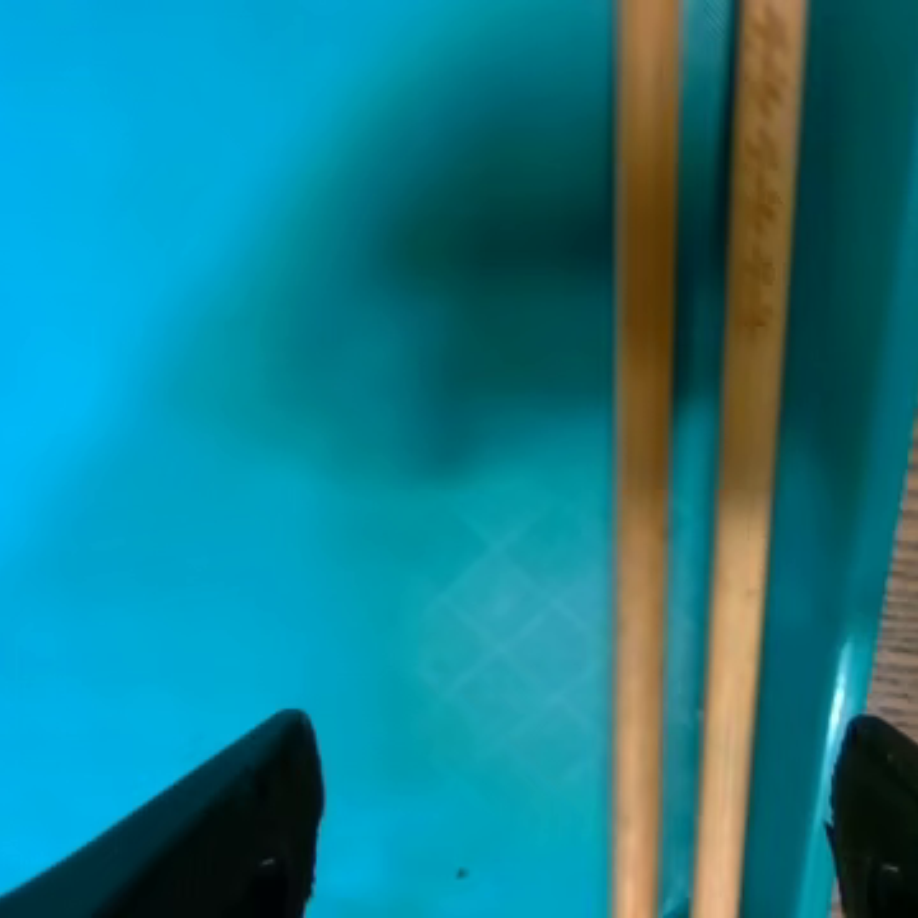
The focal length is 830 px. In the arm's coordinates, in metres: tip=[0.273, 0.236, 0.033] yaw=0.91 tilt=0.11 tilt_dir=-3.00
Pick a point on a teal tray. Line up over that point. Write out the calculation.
Teal tray: at (187, 240)
Where the gripper would land: (594, 598)
Offset right in the image ~ -0.058 m
Offset up in the image ~ 0.054 m
Image right, in the arm's axes = (cos(yaw), sin(yaw)) = (cos(0.91), sin(0.91)) = (0.614, 0.790)
Image up, in the arm's axes = (-sin(yaw), cos(yaw)) = (-0.790, 0.614)
Move = offset right * image right + offset up * image up = -0.058 * (0.614, 0.790) + 0.054 * (-0.790, 0.614) = (-0.078, -0.013) m
Goal = tip + move = (0.273, 0.236) + (-0.078, -0.013) = (0.195, 0.223) m
Length of the move = sqrt((-0.078)**2 + (-0.013)**2) = 0.079 m
Already lined up (within 0.02 m)? 0.079 >= 0.02, so no
